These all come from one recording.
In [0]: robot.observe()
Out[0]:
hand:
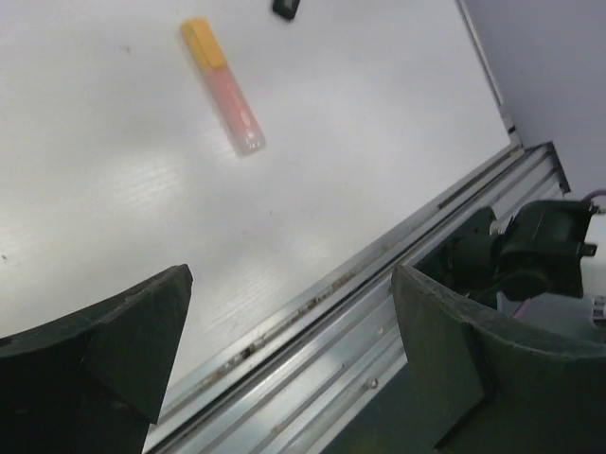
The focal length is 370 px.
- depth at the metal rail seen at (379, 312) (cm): 38.6
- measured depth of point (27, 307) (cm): 23.5
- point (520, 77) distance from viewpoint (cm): 56.3
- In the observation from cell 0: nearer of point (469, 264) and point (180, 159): point (180, 159)
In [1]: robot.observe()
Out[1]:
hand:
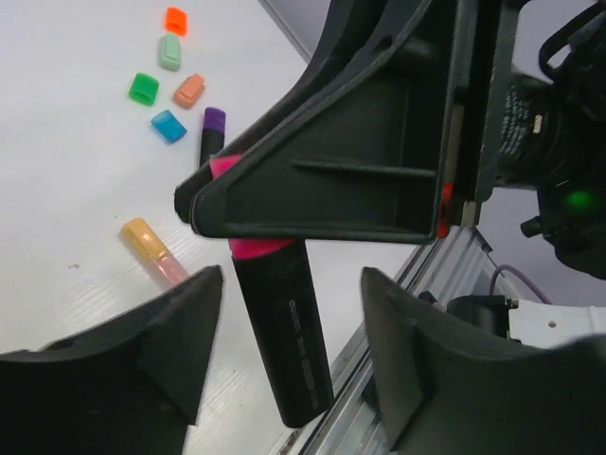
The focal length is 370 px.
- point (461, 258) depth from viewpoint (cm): 63.6
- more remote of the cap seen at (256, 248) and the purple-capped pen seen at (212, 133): purple-capped pen
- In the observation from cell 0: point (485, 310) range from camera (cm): 9.5
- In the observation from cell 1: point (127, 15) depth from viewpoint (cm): 44.3
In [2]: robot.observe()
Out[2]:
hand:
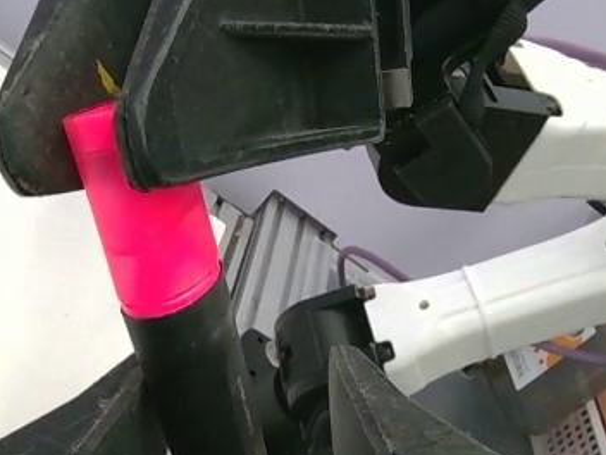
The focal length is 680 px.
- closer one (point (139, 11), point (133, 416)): point (133, 416)
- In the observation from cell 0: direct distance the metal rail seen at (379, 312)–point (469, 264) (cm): 11.2
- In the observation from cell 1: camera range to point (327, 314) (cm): 44.4
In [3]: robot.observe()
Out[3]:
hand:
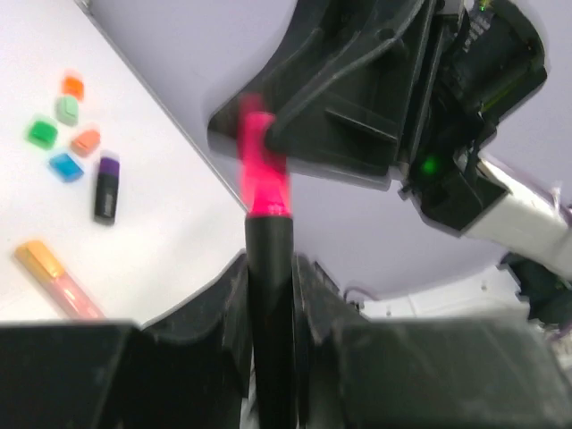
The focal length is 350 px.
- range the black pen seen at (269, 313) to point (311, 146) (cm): 6.3
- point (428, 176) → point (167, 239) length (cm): 36.9
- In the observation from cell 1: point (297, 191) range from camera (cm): 11.7
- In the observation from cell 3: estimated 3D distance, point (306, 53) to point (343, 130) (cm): 3.7
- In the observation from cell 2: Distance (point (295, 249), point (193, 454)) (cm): 59.9
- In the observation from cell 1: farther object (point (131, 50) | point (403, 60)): point (131, 50)
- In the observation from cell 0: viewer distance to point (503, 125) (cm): 54.4
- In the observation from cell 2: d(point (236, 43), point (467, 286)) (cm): 33.7
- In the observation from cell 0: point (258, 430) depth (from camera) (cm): 30.7
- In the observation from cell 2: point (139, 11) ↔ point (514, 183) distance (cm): 21.1
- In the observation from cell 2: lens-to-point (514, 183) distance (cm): 30.5
